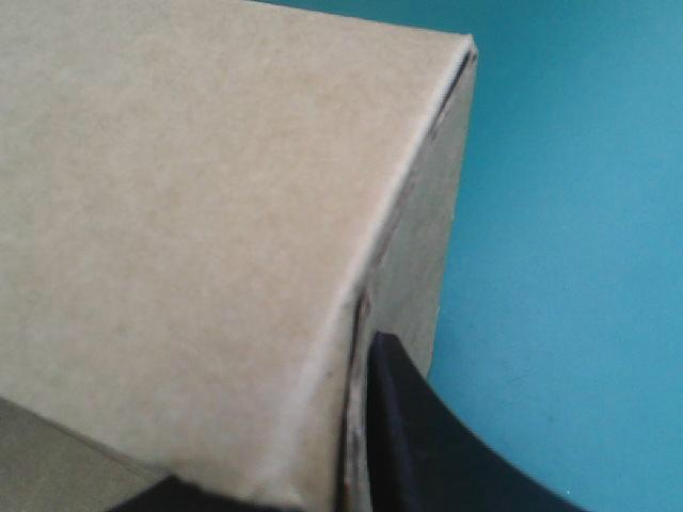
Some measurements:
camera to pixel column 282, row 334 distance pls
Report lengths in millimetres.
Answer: 79 millimetres
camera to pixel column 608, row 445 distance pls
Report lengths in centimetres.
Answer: 23.1 centimetres
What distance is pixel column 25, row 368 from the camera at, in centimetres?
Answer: 7.8 centimetres
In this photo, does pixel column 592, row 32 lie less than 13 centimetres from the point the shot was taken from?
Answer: no
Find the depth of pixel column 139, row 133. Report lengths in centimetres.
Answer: 10.6 centimetres
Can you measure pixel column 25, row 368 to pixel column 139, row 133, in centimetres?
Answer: 4.9 centimetres
